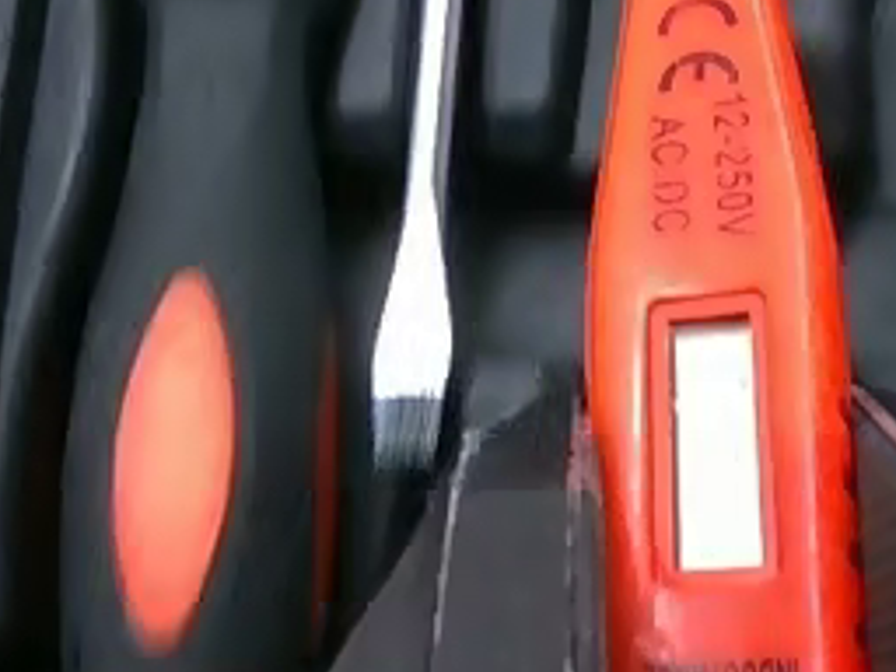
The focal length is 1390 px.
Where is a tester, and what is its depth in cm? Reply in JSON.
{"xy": [701, 120], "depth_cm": 10.3}
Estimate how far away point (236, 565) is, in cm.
11.4
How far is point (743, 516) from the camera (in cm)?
8.8
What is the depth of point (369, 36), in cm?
13.8
